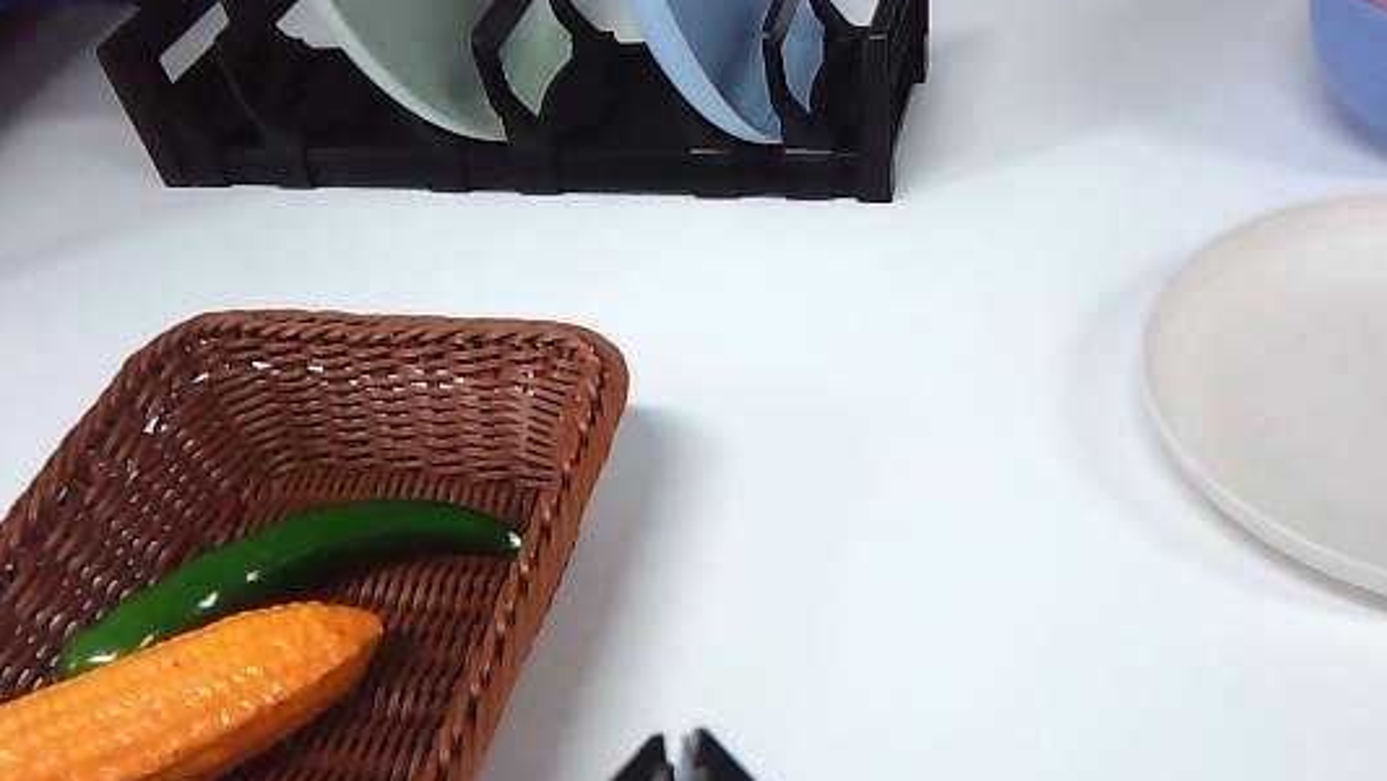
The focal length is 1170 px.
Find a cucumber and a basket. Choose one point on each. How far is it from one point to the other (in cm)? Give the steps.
Cucumber: at (292, 571), depth ≈ 39.6 cm
Basket: at (500, 386), depth ≈ 42.8 cm
Difference in the image plane ≈ 9.3 cm
Depth difference = 42.8 − 39.6 = 3.2 cm
Total distance = √(difference in the image plane² + depth difference²) = √(9.3² + 3.2²) = 9.8 cm
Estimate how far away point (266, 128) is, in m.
0.637
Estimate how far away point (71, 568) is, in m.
0.397
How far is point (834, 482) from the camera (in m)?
0.445
